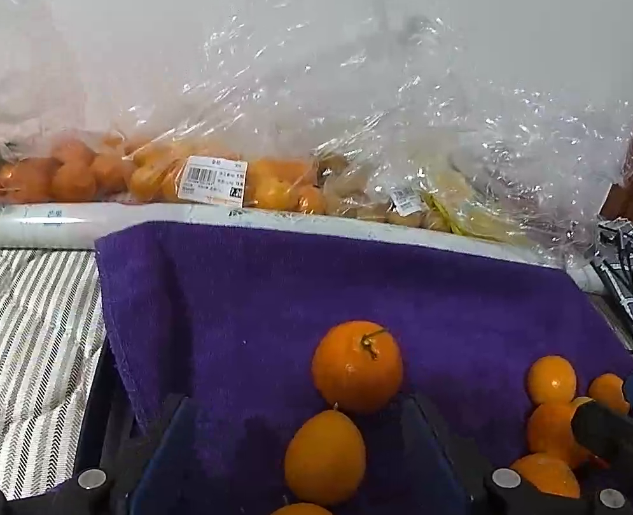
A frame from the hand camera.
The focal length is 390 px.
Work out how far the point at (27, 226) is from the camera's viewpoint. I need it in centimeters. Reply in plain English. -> It's about 21.8cm away.
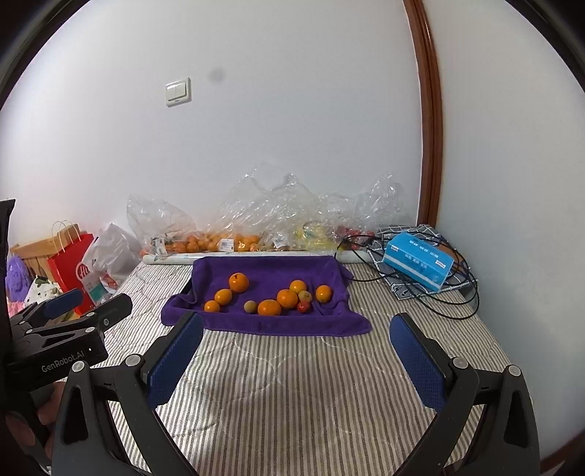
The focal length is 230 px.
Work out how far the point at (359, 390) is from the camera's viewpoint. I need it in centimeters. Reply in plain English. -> It's about 26.7cm away.
